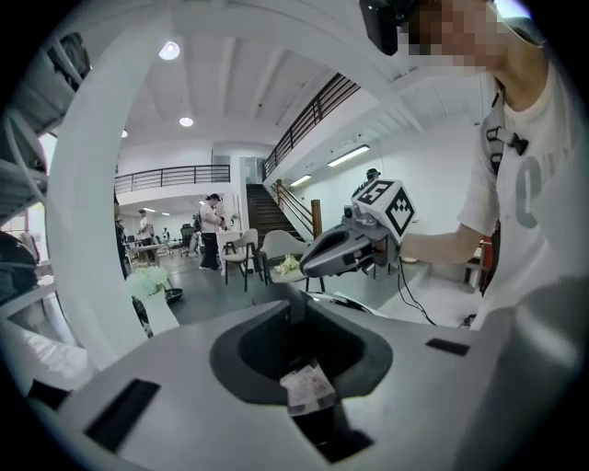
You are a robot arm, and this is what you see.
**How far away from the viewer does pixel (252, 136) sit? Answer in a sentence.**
The z-distance from the camera to pixel (252, 136) is 214.3 in.

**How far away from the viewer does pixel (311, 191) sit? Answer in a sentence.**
The z-distance from the camera to pixel (311, 191) is 195.7 in.

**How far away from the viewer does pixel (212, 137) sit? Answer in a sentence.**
The z-distance from the camera to pixel (212, 137) is 184.8 in.

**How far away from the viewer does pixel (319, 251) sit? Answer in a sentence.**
The z-distance from the camera to pixel (319, 251) is 9.4 in.

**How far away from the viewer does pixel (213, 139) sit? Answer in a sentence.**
The z-distance from the camera to pixel (213, 139) is 187.4 in.

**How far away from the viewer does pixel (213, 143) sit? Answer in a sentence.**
The z-distance from the camera to pixel (213, 143) is 195.4 in.

